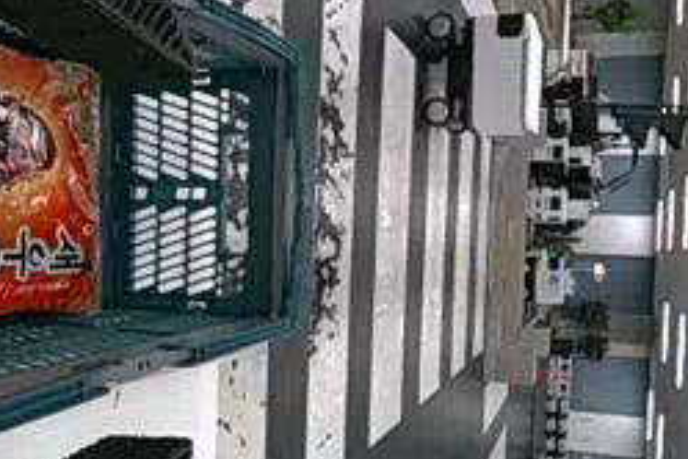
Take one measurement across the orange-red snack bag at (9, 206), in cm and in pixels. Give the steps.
Physical size ≈ 15.2 cm
Edges: (9, 48), (9, 313)
Size in the image = 313 - 48 = 265 px
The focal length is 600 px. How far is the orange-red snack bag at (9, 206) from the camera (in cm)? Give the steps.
Depth = focal length × physical size / size in the image = 600 × 15.2 / 265 = 34.4 cm
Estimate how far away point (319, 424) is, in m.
2.591
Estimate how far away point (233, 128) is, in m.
0.443
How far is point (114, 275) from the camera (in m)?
0.470
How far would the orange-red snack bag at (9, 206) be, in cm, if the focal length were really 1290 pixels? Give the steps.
Depth = focal length × physical size / size in the image = 1290 × 15.2 / 265 = 74.0 cm
